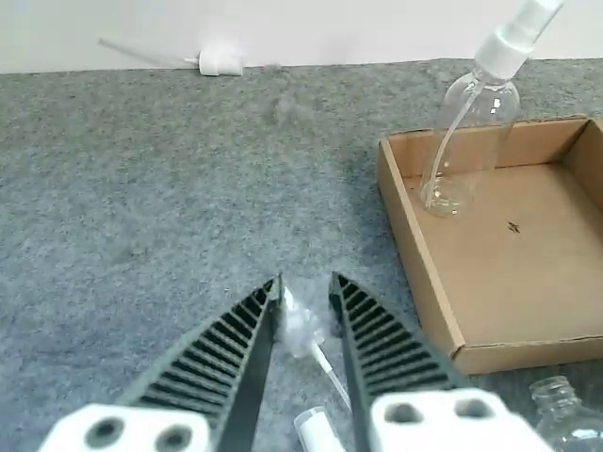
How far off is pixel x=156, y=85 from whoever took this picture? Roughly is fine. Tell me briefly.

40 cm or so.

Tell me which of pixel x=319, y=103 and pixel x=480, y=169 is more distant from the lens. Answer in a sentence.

That would be pixel x=319, y=103.

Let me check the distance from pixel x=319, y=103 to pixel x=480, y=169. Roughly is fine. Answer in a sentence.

I'd say 16 cm.

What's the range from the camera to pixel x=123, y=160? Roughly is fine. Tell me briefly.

34 cm from the camera.

